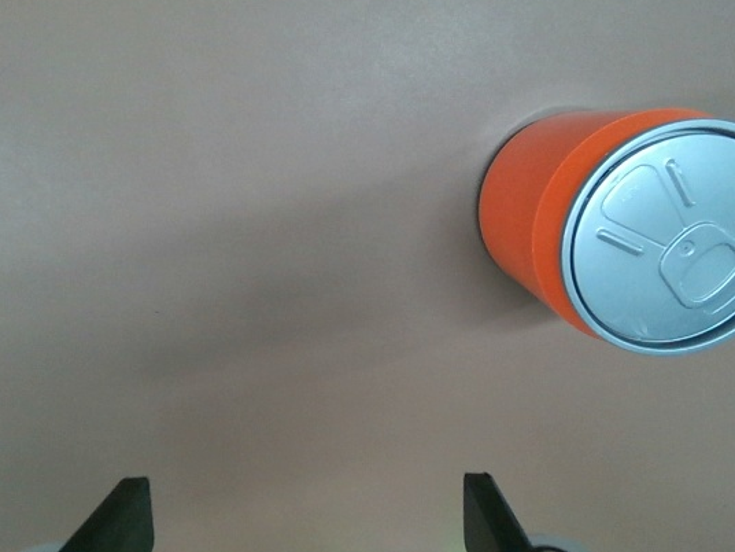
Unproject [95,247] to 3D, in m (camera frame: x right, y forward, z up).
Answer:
(-0.295, 0.560, 0.031)

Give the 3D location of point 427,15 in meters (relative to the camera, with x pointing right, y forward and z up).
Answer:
(0.057, 0.516, 0.249)

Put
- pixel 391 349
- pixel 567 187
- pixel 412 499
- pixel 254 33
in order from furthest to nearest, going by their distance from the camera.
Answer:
pixel 412 499 > pixel 391 349 > pixel 254 33 > pixel 567 187

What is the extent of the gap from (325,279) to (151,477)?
336mm

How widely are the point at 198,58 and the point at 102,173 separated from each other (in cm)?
15.5

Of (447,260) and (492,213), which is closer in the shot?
(492,213)

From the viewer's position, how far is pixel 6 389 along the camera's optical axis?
1.966ft

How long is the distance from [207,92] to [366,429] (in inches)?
16.29

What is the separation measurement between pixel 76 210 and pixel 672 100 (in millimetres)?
625

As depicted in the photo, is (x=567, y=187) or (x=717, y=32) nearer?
(x=567, y=187)

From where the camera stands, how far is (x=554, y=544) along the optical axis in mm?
686

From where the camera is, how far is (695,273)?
14.98 inches

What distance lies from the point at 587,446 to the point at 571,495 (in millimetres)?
71

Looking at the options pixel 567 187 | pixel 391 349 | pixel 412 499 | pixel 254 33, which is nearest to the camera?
pixel 567 187

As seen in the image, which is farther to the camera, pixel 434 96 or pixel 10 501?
pixel 10 501

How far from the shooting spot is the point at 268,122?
535mm

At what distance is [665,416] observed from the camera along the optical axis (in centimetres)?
64.6

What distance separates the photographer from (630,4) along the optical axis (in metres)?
0.522

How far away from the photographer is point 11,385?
1.962 feet

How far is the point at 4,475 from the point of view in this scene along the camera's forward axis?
631 millimetres

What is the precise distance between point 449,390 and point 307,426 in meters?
0.173

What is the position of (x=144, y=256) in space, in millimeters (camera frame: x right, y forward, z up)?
(-242, 565, 22)

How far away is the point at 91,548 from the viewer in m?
0.112
